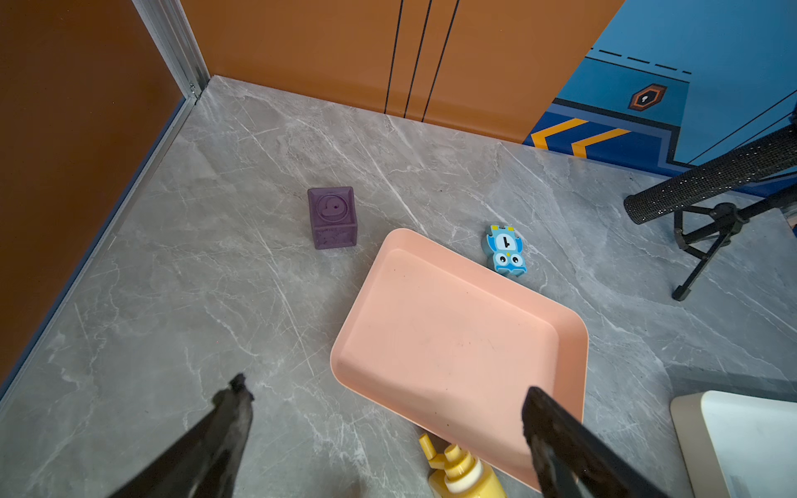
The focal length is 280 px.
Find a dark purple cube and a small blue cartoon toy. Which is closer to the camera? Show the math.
Dark purple cube: pixel (333, 218), depth ~ 33.4 cm
Small blue cartoon toy: pixel (502, 242), depth ~ 39.4 cm
Compare the depths: 33.4 < 39.4
Answer: dark purple cube
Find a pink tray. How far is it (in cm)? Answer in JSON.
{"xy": [449, 338], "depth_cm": 34.6}
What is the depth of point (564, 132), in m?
0.51
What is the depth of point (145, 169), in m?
0.42
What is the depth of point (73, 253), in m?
0.35
